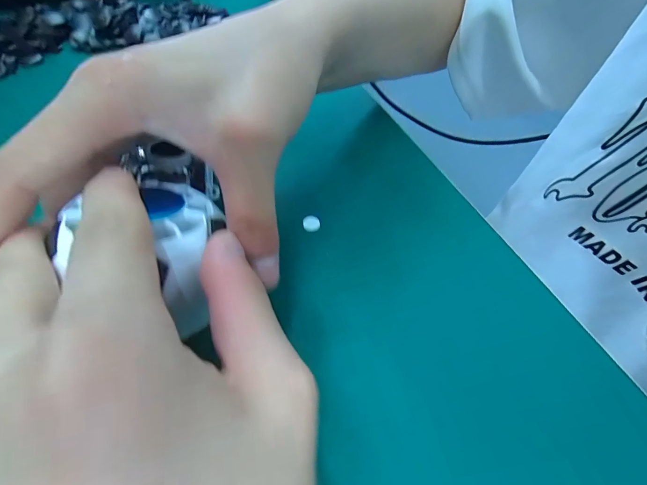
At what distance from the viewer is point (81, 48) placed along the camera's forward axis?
1.019 feet

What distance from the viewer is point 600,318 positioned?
220 millimetres

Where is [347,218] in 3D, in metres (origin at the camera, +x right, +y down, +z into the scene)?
(0.015, -0.016, 0.209)

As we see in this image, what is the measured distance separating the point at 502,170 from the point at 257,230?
423mm

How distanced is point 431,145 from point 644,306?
307 mm

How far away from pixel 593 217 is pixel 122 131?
250 millimetres

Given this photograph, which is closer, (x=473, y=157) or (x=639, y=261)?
(x=639, y=261)

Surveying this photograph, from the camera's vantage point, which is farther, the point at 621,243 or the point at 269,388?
the point at 621,243

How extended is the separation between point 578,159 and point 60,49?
43.9cm

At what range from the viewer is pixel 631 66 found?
16.1 cm

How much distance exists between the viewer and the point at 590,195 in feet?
0.626

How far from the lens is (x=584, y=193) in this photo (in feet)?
0.631

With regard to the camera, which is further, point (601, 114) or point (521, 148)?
point (521, 148)

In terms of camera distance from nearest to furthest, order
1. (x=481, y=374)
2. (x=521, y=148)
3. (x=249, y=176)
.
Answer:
(x=249, y=176) < (x=481, y=374) < (x=521, y=148)

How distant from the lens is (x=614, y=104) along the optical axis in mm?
169

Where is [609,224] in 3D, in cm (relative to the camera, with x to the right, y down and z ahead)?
(17.4, -1.1, 19.6)

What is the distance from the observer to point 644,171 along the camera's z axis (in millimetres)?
173

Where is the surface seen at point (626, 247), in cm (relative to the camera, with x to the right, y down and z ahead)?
(18.5, 0.3, 19.7)

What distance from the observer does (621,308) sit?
0.211 metres

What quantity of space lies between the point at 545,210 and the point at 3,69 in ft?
1.437

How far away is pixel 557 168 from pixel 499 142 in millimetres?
233

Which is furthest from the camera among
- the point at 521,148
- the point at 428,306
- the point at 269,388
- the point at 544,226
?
the point at 521,148

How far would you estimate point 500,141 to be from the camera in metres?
0.408
